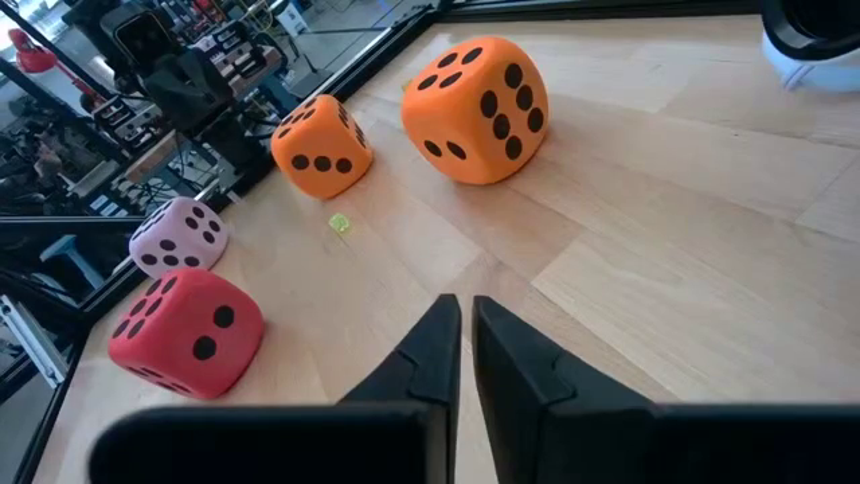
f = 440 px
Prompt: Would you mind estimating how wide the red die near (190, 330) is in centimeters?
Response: Around 9.9 cm.

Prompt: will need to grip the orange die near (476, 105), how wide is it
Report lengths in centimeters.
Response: Around 10.1 cm.

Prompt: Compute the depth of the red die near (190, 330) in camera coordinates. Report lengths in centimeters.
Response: Around 31.9 cm.

